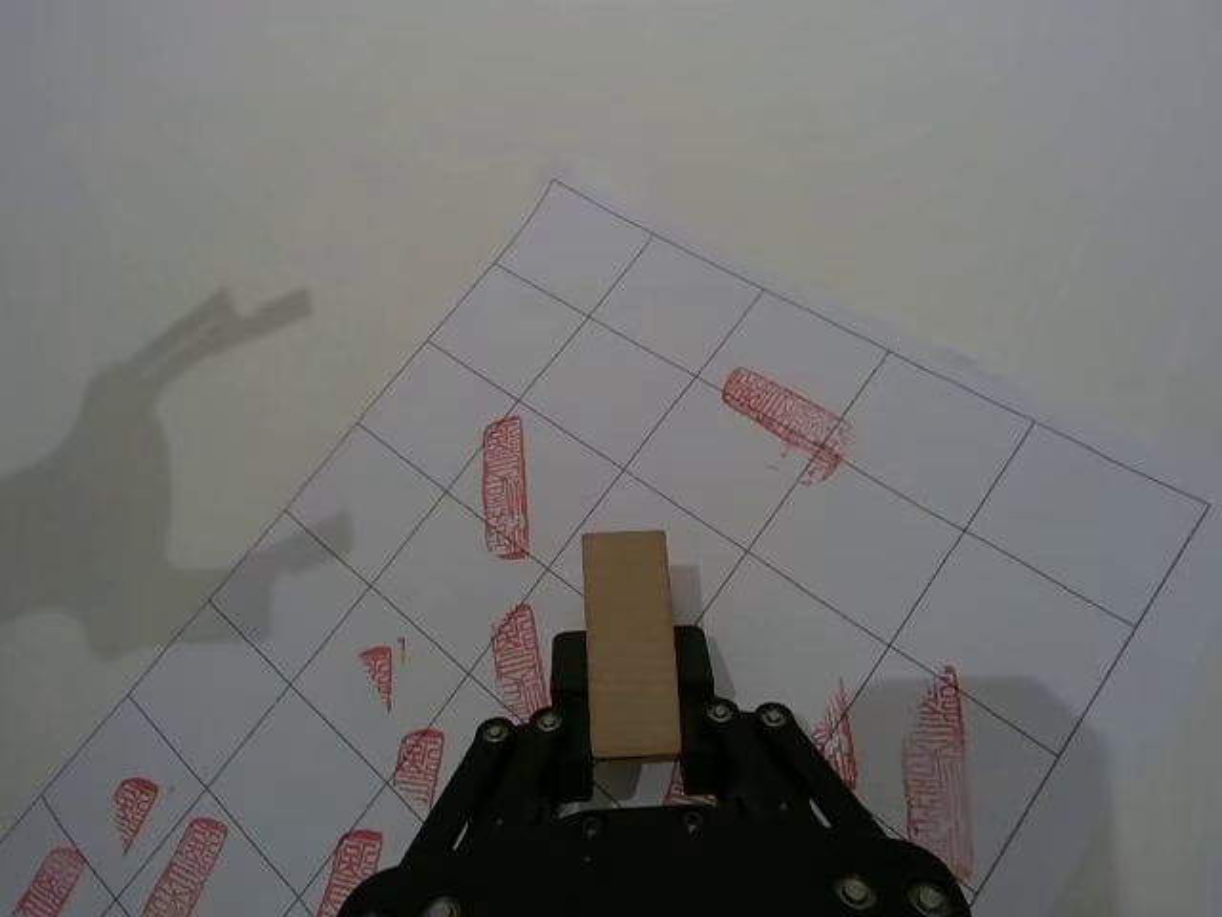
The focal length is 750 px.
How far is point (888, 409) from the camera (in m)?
0.189
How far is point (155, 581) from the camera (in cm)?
21.9
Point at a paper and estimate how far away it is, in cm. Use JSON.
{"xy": [909, 564], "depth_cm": 17.6}
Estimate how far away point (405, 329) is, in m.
0.231
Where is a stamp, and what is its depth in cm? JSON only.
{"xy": [506, 520], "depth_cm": 20.3}
